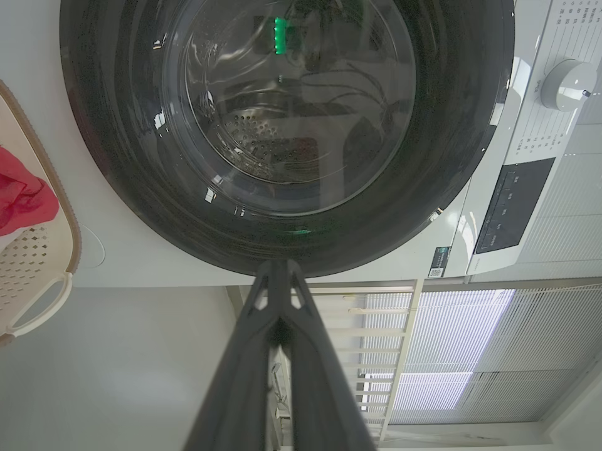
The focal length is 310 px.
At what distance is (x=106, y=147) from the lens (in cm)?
35.9

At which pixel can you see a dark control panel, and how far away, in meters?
(510, 207), 0.465 meters

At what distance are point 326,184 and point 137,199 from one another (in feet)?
0.859

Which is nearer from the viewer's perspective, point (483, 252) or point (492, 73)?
point (492, 73)

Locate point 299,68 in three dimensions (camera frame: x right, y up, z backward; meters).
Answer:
(-0.003, 0.201, -0.387)

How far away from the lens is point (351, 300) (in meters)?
1.734

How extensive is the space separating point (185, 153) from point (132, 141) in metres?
0.074

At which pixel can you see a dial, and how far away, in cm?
(564, 84), 35.8 cm

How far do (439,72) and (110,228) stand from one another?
0.513 meters

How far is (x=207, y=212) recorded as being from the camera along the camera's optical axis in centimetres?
42.7

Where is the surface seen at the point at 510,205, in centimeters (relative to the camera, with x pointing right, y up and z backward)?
(30.4, 2.9, -46.4)

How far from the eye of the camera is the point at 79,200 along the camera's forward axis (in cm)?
44.3

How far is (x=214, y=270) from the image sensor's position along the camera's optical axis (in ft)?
1.722

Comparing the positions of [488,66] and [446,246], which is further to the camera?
[446,246]

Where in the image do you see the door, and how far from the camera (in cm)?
(128,156), 36.6 cm

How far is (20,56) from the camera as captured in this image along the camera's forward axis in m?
0.332

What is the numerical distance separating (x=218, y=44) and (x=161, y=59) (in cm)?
7.3

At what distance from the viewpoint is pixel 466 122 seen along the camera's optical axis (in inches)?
13.88

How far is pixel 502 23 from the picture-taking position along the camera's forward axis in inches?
11.87
